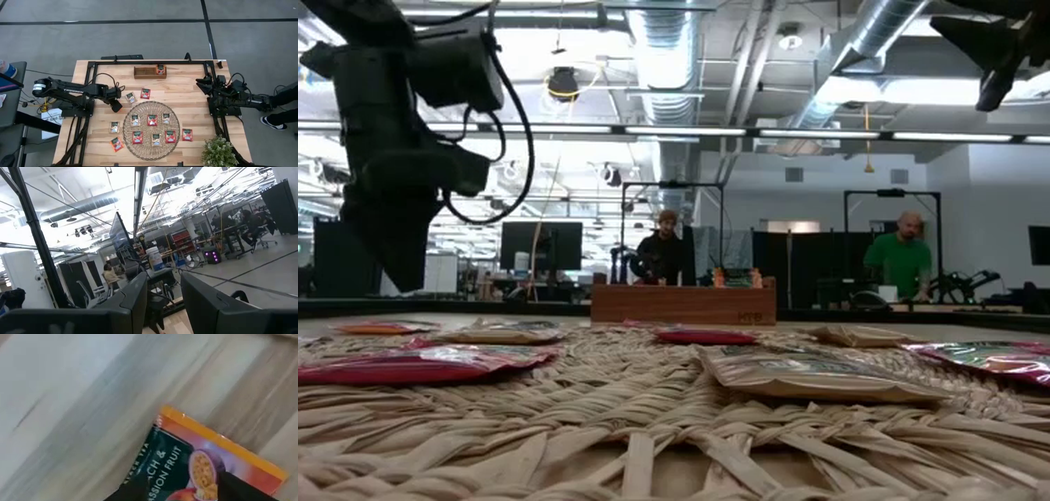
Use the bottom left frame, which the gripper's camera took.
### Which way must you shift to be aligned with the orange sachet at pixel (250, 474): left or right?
right

